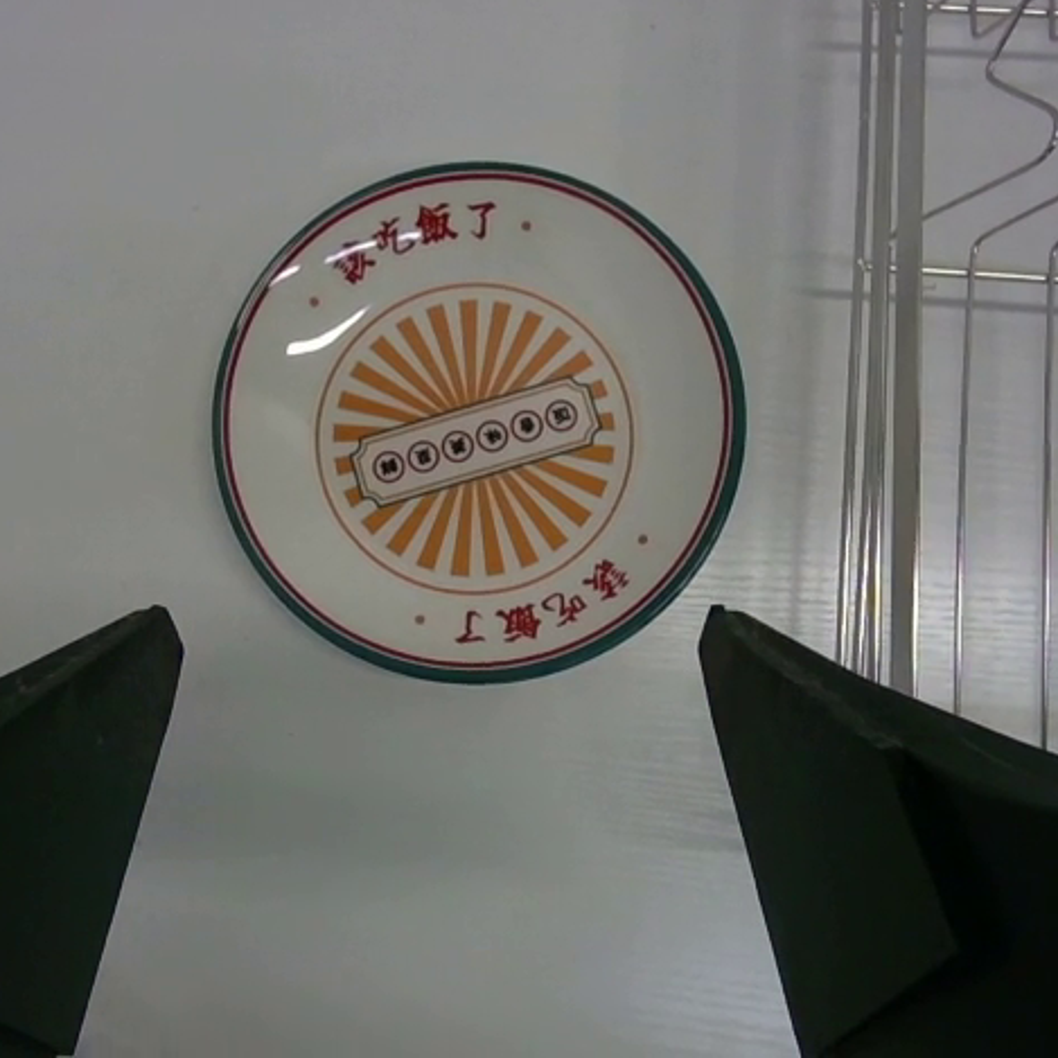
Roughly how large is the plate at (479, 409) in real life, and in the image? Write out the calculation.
Actual span ≈ 20.3 cm
Opposite edges: (213, 421), (743, 421)
Span in the image = 743 - 213 = 530 px
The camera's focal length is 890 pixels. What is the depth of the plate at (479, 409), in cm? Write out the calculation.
Distance from the camera = focal length × actual span / span in the image = 890 × 20.3 / 530 = 34.1 cm
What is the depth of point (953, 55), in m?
0.365
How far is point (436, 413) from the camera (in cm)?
35.1
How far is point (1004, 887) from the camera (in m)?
0.065
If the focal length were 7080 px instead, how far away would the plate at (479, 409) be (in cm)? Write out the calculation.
Distance from the camera = focal length × actual span / span in the image = 7080 × 20.3 / 530 = 271.2 cm
